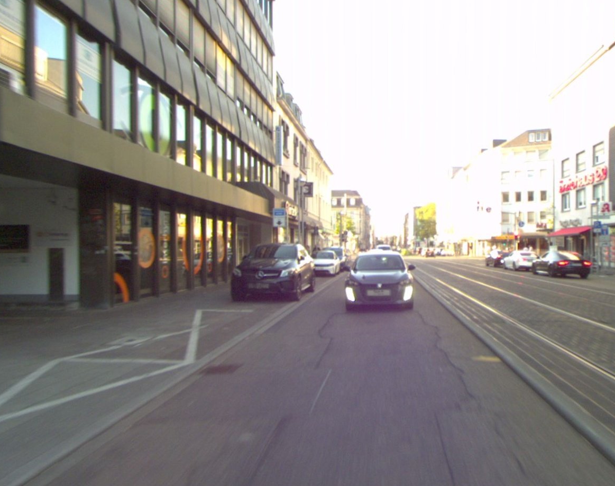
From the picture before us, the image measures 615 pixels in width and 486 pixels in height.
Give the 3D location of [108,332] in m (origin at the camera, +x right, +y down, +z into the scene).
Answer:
(-3.78, 1.77, 10.10)

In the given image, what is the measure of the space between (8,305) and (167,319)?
160 inches

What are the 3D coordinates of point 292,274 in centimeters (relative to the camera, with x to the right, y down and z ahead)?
(-30, 92, 1399)

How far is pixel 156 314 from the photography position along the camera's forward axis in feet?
40.9

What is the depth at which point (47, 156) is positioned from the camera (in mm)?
8221

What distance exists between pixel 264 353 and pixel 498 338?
3.97 m

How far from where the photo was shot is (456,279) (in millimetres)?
22321

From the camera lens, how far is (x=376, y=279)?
12.3m

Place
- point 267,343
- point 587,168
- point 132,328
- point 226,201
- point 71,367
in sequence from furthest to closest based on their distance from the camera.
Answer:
point 587,168 > point 226,201 > point 132,328 > point 267,343 > point 71,367

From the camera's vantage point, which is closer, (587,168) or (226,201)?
(226,201)

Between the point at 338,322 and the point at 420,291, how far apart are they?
746 cm

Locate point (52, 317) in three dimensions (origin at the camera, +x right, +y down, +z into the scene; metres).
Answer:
(-5.86, 1.79, 12.41)

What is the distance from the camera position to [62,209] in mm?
12799

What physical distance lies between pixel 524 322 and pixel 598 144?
3179 cm

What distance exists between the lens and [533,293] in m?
15.3

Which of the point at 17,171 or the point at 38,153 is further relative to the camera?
the point at 17,171

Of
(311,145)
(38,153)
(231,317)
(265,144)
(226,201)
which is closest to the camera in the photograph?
(38,153)

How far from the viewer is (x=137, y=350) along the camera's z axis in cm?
849

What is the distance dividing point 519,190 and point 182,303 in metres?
64.6

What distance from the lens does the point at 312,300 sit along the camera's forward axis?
51.0 ft

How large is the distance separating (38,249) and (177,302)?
153 inches

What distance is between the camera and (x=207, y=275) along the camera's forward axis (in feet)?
62.8

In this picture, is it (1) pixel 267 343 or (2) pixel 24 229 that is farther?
(2) pixel 24 229
